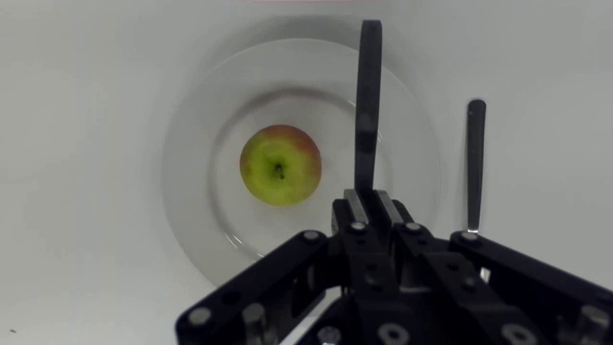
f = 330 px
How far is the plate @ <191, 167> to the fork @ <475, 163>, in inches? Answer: Looks like 10.5 in.
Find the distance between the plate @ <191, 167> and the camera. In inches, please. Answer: It's 12.2 in away.
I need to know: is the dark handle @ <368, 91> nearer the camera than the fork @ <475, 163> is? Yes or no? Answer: yes
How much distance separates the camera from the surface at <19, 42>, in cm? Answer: Roughly 33.3 cm.
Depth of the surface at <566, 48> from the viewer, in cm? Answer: Around 29.1 cm.
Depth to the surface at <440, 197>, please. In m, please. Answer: The camera is 0.315 m from the surface at <440, 197>.
